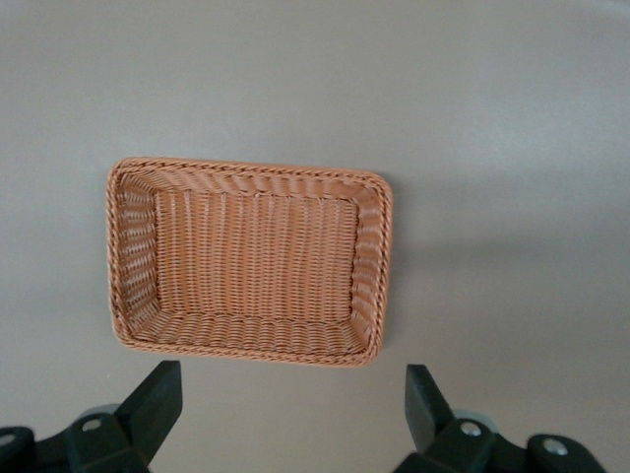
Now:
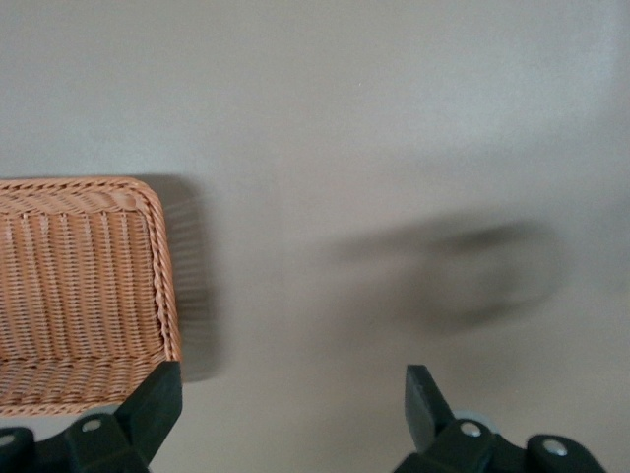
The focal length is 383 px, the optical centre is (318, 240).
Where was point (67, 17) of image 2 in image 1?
[321, 40]
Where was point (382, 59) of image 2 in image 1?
[570, 95]
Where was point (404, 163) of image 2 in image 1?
[574, 182]
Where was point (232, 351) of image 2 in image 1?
[405, 326]
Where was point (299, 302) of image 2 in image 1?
[468, 290]
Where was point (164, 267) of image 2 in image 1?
[387, 248]
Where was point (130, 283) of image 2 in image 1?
[332, 259]
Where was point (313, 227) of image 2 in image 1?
[490, 228]
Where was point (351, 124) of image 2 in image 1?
[536, 146]
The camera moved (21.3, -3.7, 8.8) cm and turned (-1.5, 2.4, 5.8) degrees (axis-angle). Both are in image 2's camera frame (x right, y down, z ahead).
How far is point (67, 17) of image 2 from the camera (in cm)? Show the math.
Match in image 1: (321, 40)
Lens distortion: small
Without the rotation = (321, 40) rotated by (1.5, -2.4, -5.8) degrees = (284, 28)
Disparity in x = 284 - 67 = 217 px
Pixels from centre = 284 - 318 = -34 px
Depth = (focal length × move right - pixels from centre × move ahead) / disparity = (383 × 21.3 - (-34) × 8.8) / 217 = (8157.9 - (-299.2)) / 217 = 8457.1 / 217 = 39.0 cm
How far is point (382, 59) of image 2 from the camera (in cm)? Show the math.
Match in image 1: (570, 95)
Lens distortion: small
Without the rotation = (570, 95) rotated by (1.5, -2.4, -5.8) degrees = (534, 64)
Disparity in x = 534 - 382 = 152 px
Pixels from centre = 534 - 318 = 216 px
Depth = (focal length × move right - pixels from centre × move ahead) / disparity = (383 × 21.3 - 216 × 8.8) / 152 = (8157.9 - 1900.8) / 152 = 6257.1 / 152 = 41.2 cm
